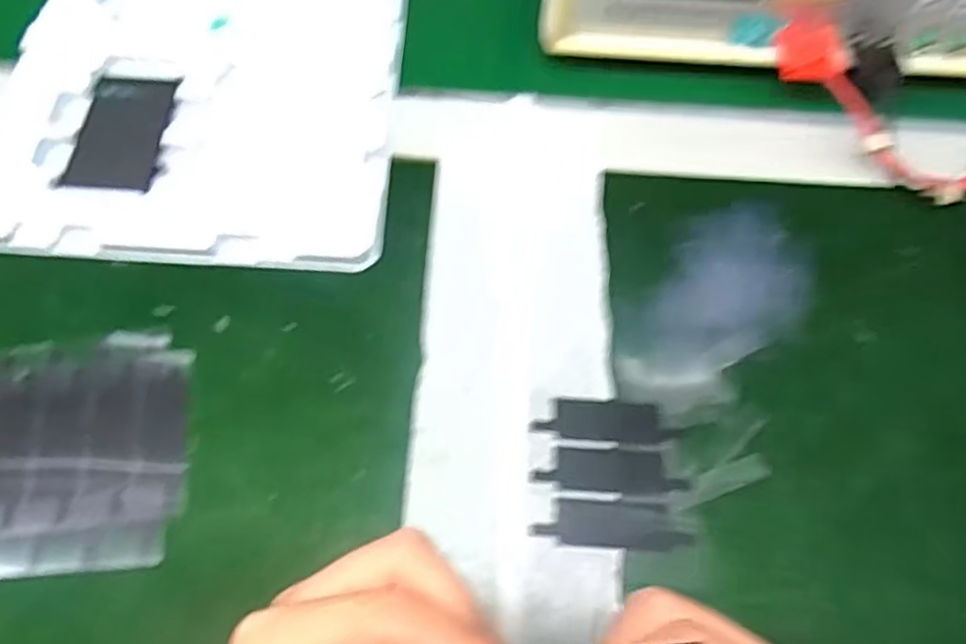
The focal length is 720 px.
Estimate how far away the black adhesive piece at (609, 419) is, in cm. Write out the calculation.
Edge pixels: (532, 424), (670, 434)
Real span ≈ 6.4 cm
Span in pixels = √((670 − 532)² + (434 − 424)²) = 138 px
Depth = focal length × real span / span in pixels = 720 × 6.4 / 138 = 33.4 cm
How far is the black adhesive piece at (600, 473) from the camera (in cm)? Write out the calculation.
Edge pixels: (533, 473), (685, 484)
Real span ≈ 6.8 cm
Span in pixels = √((685 − 533)² + (484 − 473)²) = 152 px
Depth = focal length × real span / span in pixels = 720 × 6.8 / 152 = 32.2 cm
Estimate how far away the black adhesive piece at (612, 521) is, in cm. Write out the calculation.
Edge pixels: (530, 528), (693, 536)
Real span ≈ 7.0 cm
Span in pixels = √((693 − 530)² + (536 − 528)²) = 163 px
Depth = focal length × real span / span in pixels = 720 × 7.0 / 163 = 30.9 cm
